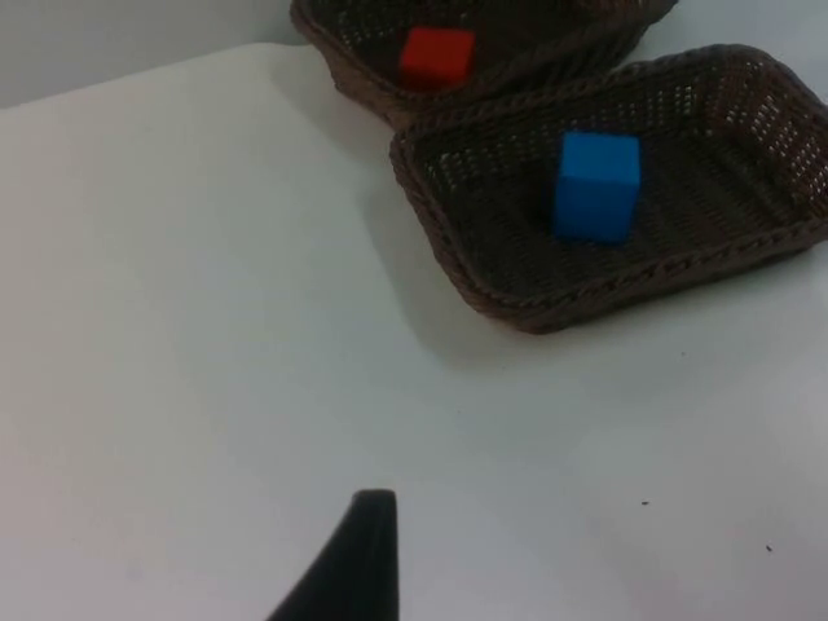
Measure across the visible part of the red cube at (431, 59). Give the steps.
True size ~ 5.2 cm
Edges: (402, 58), (471, 62)
Apparent size = sqrt((471 - 402)**2 + (62 - 58)**2) = 69 px
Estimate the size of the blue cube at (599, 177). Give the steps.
True size ~ 6.9 cm
Edges: (592, 240), (604, 134)
Apparent size = sqrt((604 - 592)**2 + (240 - 134)**2) = 107 px
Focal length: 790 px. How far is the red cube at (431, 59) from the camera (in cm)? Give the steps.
Depth = focal length * true size / apparent size = 790 * 5.2 / 69 = 59.5 cm
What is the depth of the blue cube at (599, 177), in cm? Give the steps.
Depth = focal length * true size / apparent size = 790 * 6.9 / 107 = 50.9 cm
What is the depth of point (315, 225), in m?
0.581
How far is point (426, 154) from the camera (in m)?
0.549
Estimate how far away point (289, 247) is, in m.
0.567
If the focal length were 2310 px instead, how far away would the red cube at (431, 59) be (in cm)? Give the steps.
Depth = focal length * true size / apparent size = 2310 * 5.2 / 69 = 174.1 cm
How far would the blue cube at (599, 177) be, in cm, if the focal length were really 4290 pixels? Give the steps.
Depth = focal length * true size / apparent size = 4290 * 6.9 / 107 = 276.6 cm
